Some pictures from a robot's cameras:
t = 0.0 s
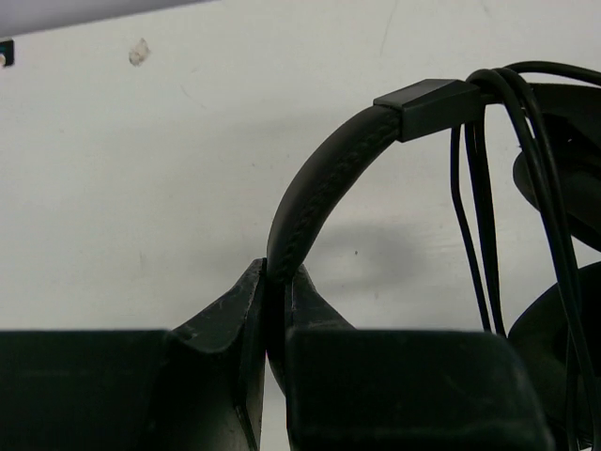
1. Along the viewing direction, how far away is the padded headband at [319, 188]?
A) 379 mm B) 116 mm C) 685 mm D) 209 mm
B)
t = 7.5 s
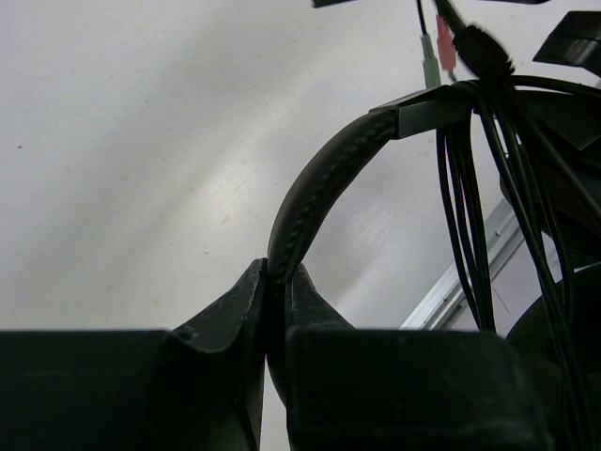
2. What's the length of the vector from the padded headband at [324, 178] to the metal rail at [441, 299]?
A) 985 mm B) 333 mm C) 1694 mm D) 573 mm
B)
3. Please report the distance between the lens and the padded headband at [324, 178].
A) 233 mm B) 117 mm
B)
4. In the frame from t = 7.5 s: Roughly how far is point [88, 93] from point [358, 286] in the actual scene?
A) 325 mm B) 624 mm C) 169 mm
A)
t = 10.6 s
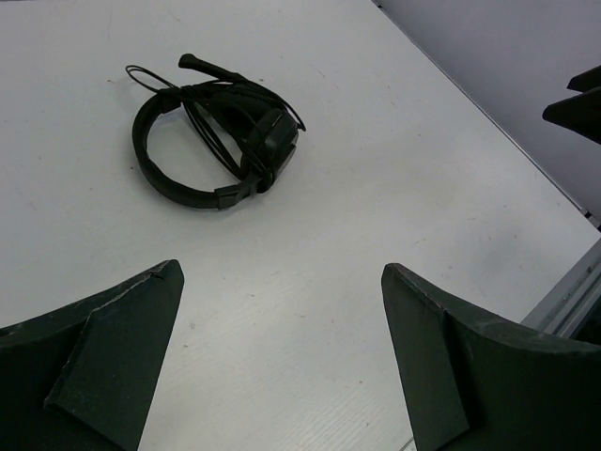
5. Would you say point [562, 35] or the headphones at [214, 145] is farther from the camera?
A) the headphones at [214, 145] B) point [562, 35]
B)
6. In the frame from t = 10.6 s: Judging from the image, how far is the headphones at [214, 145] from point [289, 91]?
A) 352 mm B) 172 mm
B)
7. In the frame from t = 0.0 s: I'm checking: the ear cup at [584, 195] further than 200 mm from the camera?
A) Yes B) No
B)
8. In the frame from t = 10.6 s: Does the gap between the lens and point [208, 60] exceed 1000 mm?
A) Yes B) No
B)
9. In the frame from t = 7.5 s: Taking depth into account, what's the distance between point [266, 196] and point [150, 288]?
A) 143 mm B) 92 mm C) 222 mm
A)
